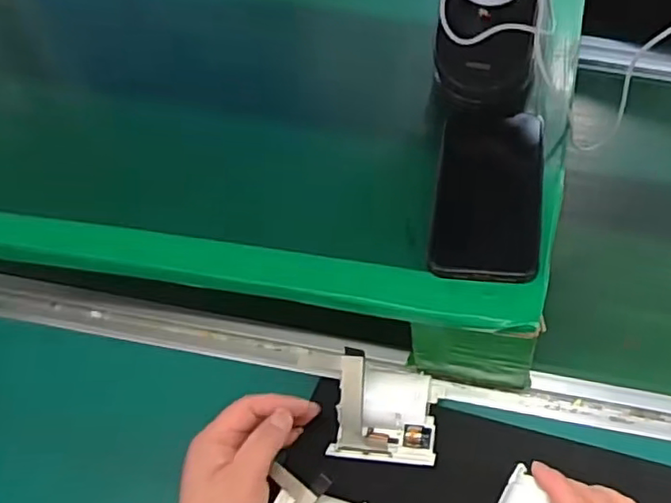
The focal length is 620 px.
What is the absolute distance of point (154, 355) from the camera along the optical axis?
0.870 m

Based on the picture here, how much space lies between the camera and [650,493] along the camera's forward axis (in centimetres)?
41.1

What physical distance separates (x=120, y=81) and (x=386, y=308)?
2.127 feet

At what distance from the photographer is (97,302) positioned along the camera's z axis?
2.133 feet

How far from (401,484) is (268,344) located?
182mm

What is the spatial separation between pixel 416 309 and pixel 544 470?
0.148 meters

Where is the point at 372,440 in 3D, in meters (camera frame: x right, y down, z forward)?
(0.030, 0.143, 0.456)

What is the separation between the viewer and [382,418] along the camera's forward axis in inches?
17.90

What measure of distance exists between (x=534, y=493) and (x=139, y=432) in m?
0.668

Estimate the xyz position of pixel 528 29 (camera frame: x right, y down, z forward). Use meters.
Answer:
(0.158, -0.174, 0.503)

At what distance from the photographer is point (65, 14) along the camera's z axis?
0.952 meters

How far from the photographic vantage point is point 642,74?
0.670 metres

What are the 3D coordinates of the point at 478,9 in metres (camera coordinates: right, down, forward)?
(0.120, -0.190, 0.515)

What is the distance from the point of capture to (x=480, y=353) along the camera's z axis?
1.536 ft

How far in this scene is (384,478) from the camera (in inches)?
17.62

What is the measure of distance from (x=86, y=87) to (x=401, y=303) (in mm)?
719

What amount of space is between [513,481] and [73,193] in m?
0.767

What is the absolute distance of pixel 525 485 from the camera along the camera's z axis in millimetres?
388
